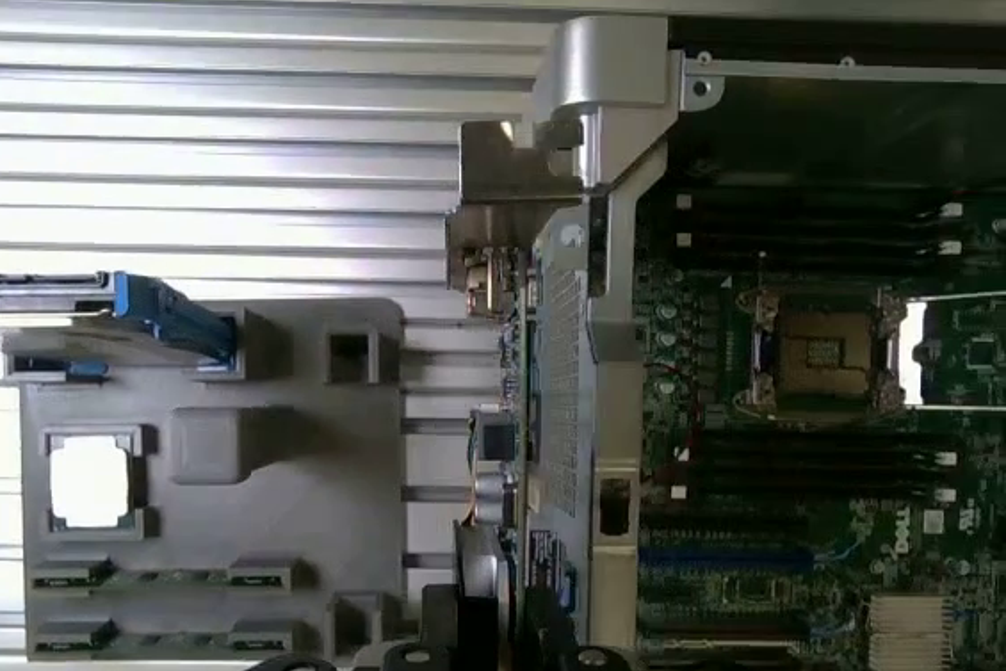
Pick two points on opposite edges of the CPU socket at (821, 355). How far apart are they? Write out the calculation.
Physical span ≈ 7.8 cm
Edge pixels: (752, 354), (891, 357)
Span in the image = √((891 - 752)² + (357 - 354)²) = 139 px
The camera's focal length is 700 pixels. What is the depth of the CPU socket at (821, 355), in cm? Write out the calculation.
Depth = focal length × physical span / span in the image = 700 × 7.8 / 139 = 39.3 cm
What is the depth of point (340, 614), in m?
0.384
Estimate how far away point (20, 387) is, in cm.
39.7
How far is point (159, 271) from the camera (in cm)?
40.7
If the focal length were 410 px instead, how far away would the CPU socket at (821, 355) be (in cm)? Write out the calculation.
Depth = focal length × physical span / span in the image = 410 × 7.8 / 139 = 23.0 cm
